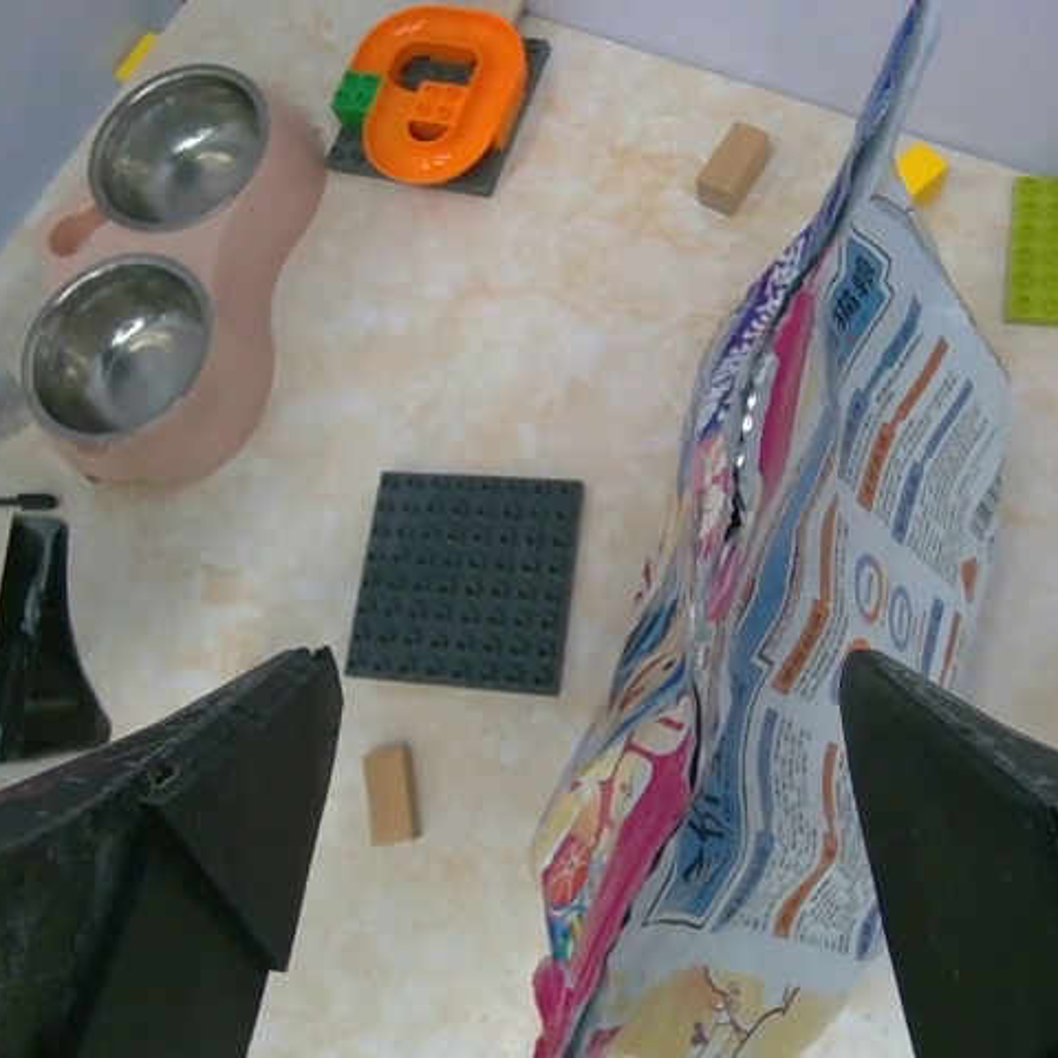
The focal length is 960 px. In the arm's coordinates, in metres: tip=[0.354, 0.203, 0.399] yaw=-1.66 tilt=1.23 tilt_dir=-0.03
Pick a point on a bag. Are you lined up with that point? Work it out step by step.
Bag: pixel (818, 571)
Spot straight below the gripper: (655, 755)
Gap right in the image: about 0.048 m
Gap up in the image: about 0.059 m
Image right, in the arm's axes = (cos(yaw), sin(yaw)) = (cos(-1.66), sin(-1.66)) = (-0.089, -0.996)
Image up, in the arm's axes = (-sin(yaw), cos(yaw)) = (0.996, -0.089)
Move = gap right * image right + gap up * image up = 0.048 * (-0.089, -0.996) + 0.059 * (0.996, -0.089) = (0.054, -0.053) m
Target = tip + move = (0.354, 0.203) + (0.054, -0.053) = (0.408, 0.150) m
Length of the move = sqrt(0.054^2 + (-0.053)^2) = 0.076 m
Lined up (within 0.02 m)? 0.076 >= 0.02, so no
